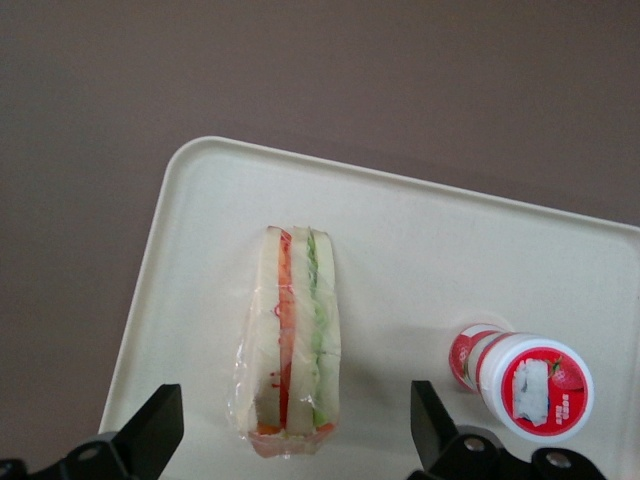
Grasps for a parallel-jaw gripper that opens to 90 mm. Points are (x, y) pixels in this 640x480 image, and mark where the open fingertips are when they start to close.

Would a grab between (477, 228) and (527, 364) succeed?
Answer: No

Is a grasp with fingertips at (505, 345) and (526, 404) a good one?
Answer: No

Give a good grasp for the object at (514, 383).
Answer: [[489, 435], [539, 318]]

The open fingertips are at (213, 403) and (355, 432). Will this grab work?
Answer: Yes

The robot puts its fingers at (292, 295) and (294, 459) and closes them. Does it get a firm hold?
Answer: No

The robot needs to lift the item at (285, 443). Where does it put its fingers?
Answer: [[211, 349], [375, 371]]

